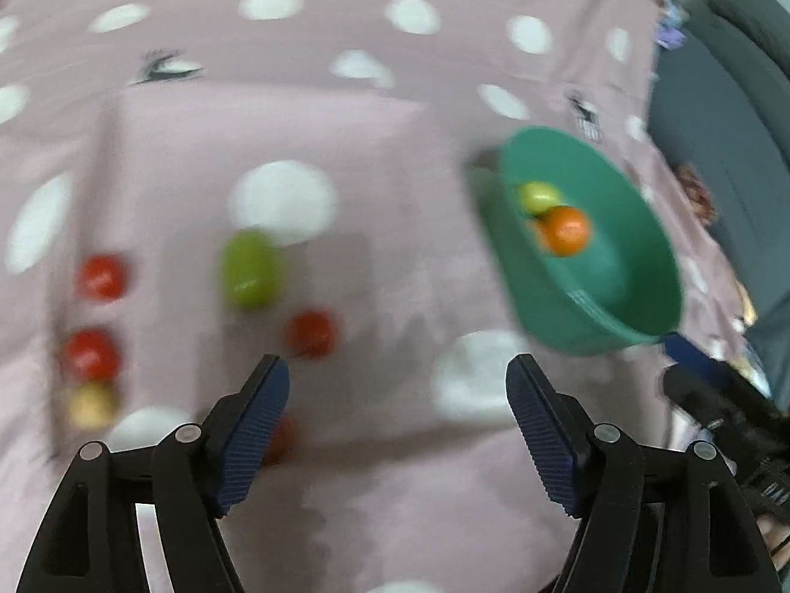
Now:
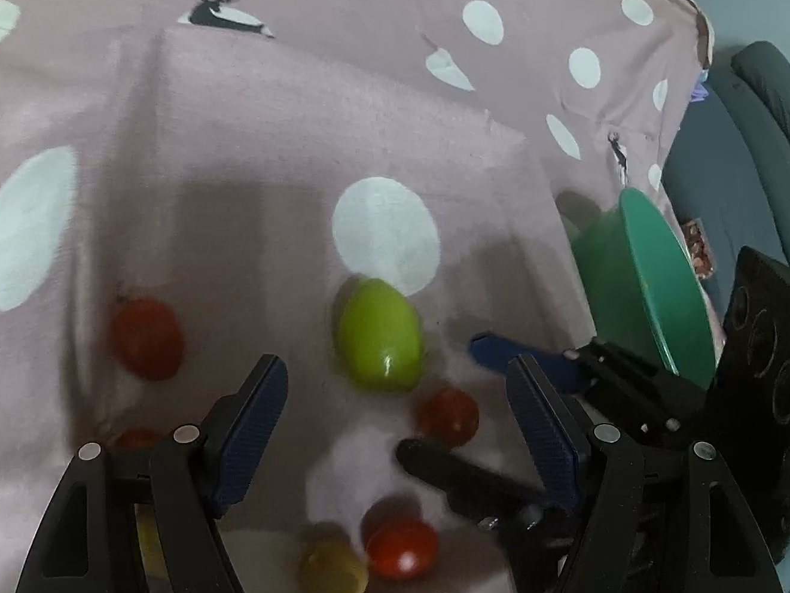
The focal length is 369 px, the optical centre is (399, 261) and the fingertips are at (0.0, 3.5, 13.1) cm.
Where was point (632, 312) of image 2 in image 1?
[520, 240]
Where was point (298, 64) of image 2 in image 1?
[211, 93]
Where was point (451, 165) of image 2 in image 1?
[344, 142]
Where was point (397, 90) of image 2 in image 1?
[294, 93]
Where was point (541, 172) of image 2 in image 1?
[437, 133]
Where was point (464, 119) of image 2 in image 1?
[356, 103]
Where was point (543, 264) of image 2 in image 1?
[429, 208]
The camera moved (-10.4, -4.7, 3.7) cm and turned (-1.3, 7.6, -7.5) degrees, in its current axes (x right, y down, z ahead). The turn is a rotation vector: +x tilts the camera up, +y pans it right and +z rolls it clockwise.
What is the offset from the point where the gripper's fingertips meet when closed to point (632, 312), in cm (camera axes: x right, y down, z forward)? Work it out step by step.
Match in image 1: (520, 240)
Lens distortion: too large to triangulate
Depth ≈ 19.8 cm
Right of the camera ≈ 14.7 cm
Down from the camera ≈ 3.2 cm
From the fingertips = (right, down, depth) - fingertips = (14.7, 3.2, 19.8) - (0.0, 3.5, 13.1) = (14.7, -0.3, 6.7) cm
If I closed now, would that point be between the fingertips? no
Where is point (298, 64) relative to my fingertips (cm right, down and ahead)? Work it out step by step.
Match in image 1: (211, 93)
Lens distortion: too large to triangulate
Depth ≈ 18.0 cm
Right of the camera ≈ -5.7 cm
Down from the camera ≈ -11.0 cm
From the fingertips = (right, down, depth) - fingertips = (-5.7, -11.0, 18.0) - (0.0, 3.5, 13.1) = (-5.7, -14.5, 4.9) cm
If I closed now, would that point be between the fingertips? no
